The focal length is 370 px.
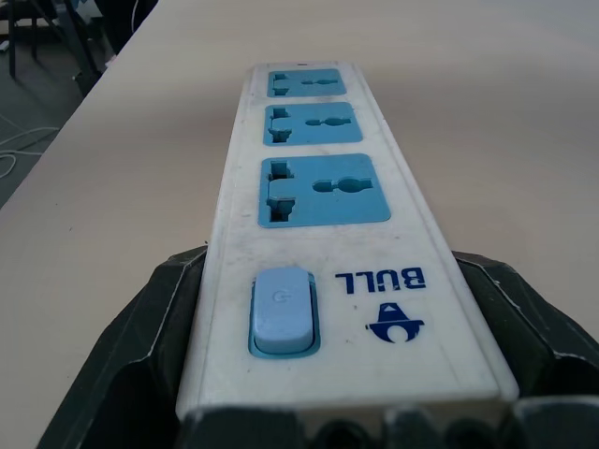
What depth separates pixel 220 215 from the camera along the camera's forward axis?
91 millimetres

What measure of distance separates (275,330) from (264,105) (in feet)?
0.31

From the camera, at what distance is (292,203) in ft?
0.30

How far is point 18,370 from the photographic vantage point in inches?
3.88

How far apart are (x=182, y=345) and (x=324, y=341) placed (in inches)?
1.00

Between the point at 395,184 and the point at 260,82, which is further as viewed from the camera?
the point at 260,82

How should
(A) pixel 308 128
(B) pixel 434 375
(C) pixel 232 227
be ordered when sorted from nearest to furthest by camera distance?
(B) pixel 434 375 < (C) pixel 232 227 < (A) pixel 308 128

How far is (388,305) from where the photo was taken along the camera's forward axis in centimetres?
6.9

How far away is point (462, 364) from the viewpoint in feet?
0.20

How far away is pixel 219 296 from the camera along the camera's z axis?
0.07 meters

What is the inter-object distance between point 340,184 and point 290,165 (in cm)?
1.6

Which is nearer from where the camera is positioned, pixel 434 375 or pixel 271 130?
pixel 434 375

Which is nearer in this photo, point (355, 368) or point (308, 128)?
point (355, 368)

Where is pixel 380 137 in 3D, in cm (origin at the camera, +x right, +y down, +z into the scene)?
(2.7, -2.7, 11.5)

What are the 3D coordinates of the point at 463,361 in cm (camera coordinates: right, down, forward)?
(2.8, 2.3, 6.1)

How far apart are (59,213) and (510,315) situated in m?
0.16

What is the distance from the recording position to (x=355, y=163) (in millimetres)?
103

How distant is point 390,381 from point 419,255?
27mm

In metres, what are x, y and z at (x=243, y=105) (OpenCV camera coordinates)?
(-0.019, -0.045, 0.138)

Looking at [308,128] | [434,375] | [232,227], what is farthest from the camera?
[308,128]

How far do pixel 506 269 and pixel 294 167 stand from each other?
0.06 m

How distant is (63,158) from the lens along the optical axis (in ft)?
0.60

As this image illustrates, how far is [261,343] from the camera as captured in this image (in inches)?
2.46
